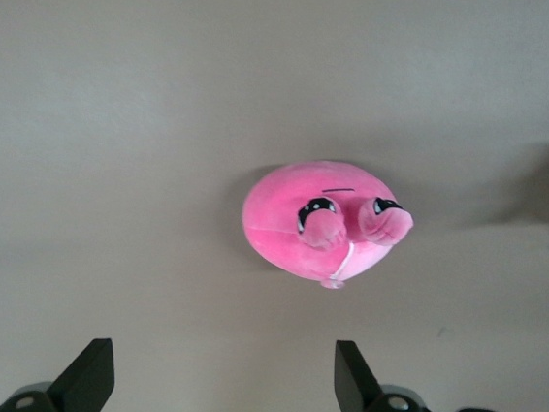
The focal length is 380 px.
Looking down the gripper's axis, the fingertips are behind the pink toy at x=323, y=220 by 18.6 centimeters.
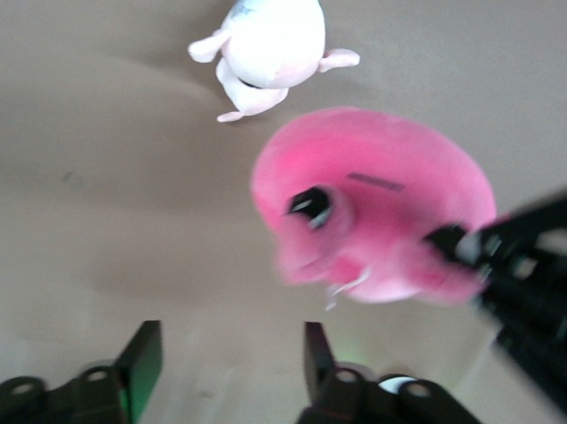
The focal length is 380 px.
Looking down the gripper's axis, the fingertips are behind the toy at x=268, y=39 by 19.1 centimeters.
